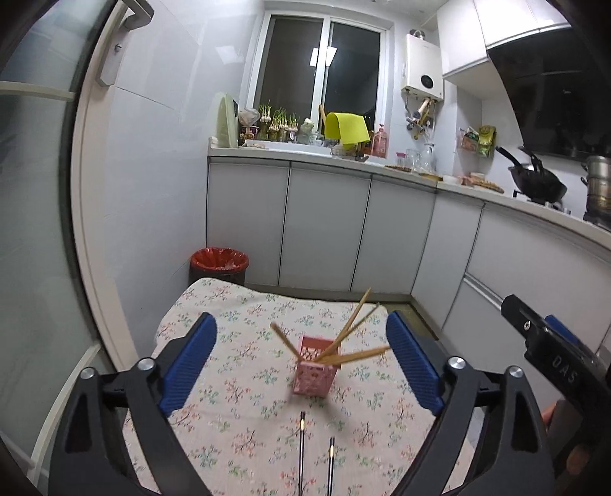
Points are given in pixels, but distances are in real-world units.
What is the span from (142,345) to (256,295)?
0.394 meters

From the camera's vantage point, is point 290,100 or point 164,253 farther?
point 290,100

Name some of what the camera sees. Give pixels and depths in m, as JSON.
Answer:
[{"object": "floral cloth", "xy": [237, 381], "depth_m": 0.394}, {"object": "pink basket", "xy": [314, 374], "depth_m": 0.361}]

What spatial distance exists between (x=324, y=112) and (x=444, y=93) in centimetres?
96.5

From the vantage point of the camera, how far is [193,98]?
678mm

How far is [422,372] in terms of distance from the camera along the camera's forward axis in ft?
0.244

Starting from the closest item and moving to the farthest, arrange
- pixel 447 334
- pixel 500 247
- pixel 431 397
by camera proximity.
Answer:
pixel 431 397 → pixel 500 247 → pixel 447 334

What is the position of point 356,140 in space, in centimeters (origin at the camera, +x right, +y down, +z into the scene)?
(31.8, -64.9, 123.2)

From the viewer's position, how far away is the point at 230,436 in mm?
278

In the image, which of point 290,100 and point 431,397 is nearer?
point 431,397

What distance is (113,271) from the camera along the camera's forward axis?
42.0cm

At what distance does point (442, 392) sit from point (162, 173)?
0.783 m

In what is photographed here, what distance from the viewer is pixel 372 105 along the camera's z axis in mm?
1531

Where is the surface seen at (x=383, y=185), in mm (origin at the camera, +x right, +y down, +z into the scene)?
(401, -330, 1083)

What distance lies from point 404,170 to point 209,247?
116.2 centimetres

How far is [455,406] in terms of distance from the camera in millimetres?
48

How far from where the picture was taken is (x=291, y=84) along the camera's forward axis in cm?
145.1

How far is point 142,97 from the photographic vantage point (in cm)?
38.9
